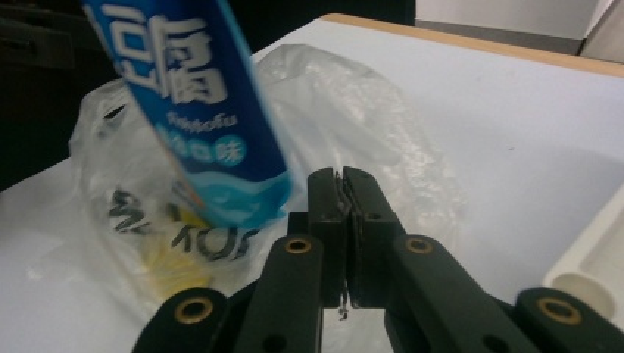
The image puts point [30, 28] at a depth of 202 millimeters.
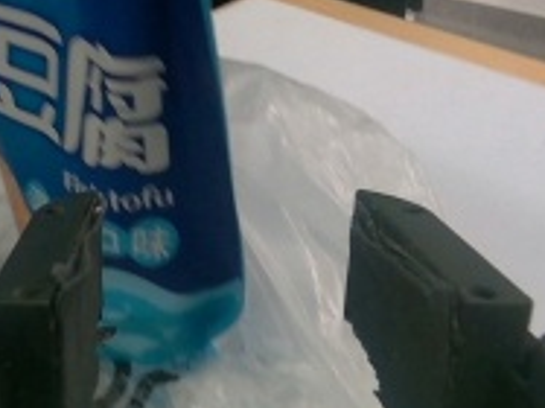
The image puts point [298, 77] at a depth of 455 millimeters.
